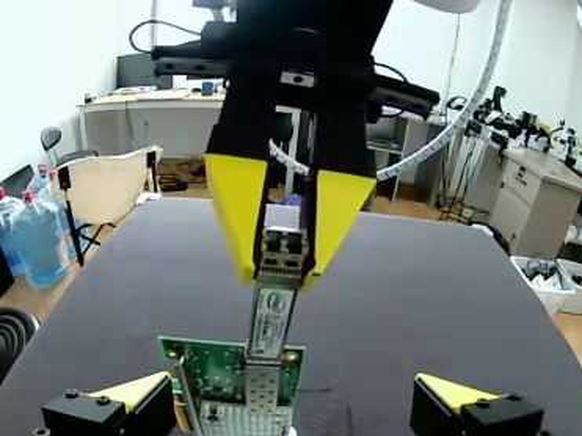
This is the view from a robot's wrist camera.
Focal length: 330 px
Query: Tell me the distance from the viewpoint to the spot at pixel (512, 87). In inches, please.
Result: 90.5
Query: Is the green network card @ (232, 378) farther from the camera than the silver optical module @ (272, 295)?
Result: Yes.
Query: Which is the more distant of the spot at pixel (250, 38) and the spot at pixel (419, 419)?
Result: spot at pixel (250, 38)
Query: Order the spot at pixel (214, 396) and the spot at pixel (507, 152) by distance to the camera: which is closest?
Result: spot at pixel (214, 396)
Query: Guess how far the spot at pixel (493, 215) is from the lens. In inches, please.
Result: 72.8
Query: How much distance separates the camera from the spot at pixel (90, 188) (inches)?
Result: 45.7
